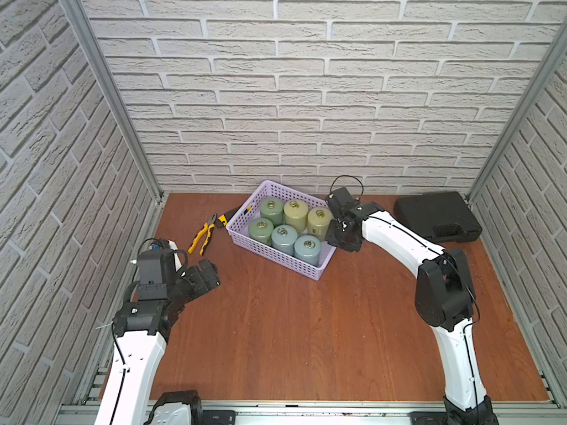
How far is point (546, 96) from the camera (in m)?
0.903
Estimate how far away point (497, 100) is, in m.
0.976
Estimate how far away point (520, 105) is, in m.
0.965
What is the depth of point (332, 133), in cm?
107.0
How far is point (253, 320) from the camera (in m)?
0.924
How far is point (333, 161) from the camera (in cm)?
115.2
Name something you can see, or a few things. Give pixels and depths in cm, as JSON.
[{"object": "lilac perforated plastic basket", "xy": [238, 226], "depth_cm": 108.0}, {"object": "black plastic tool case", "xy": [444, 217], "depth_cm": 108.9}, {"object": "yellow black utility knife", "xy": [224, 218], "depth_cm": 112.9}, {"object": "yellow black pliers", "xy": [215, 221], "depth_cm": 112.8}]
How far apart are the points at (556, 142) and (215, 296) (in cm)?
102.1
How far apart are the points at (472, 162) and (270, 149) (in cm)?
70.4
